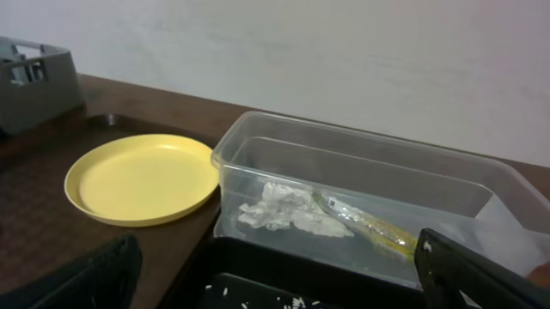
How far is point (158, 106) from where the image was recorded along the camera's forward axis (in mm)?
580

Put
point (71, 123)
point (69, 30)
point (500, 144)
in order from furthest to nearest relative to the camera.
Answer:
1. point (69, 30)
2. point (500, 144)
3. point (71, 123)

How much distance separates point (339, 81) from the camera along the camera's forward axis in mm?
561

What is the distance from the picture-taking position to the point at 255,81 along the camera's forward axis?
0.602m

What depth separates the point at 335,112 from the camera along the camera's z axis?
592 mm

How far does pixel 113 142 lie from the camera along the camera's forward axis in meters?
0.402

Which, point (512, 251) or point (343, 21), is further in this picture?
point (343, 21)

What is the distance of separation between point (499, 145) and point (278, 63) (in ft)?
1.539

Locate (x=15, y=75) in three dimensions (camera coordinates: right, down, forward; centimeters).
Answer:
(-39.8, -12.1, 42.7)

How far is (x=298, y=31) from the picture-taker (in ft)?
1.756

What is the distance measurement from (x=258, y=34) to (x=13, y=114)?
0.431 meters

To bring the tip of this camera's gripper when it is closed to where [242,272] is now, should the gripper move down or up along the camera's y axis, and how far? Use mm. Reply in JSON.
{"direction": "down", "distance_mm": 77}

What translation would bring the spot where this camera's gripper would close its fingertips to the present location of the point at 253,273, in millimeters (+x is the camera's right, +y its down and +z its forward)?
(-17, 77, 164)

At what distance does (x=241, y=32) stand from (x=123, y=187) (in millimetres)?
379

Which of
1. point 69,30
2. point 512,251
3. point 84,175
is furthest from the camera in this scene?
point 69,30

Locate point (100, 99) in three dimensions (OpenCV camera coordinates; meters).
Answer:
(-0.361, -0.113, 0.579)

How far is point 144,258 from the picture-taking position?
268 mm

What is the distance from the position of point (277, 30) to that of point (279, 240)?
1.376 ft

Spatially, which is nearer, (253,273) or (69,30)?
(253,273)

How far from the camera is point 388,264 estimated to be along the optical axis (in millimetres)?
269

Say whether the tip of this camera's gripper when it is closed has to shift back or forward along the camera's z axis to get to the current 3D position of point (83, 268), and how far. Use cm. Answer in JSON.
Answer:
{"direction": "back", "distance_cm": 2.6}

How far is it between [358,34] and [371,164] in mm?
286

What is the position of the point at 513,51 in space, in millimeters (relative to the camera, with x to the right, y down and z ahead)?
(409, -173, 469)

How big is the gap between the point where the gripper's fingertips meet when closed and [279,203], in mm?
168

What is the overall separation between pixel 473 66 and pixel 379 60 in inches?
6.33

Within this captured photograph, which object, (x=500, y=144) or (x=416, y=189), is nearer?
(x=416, y=189)

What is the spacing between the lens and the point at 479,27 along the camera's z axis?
464mm
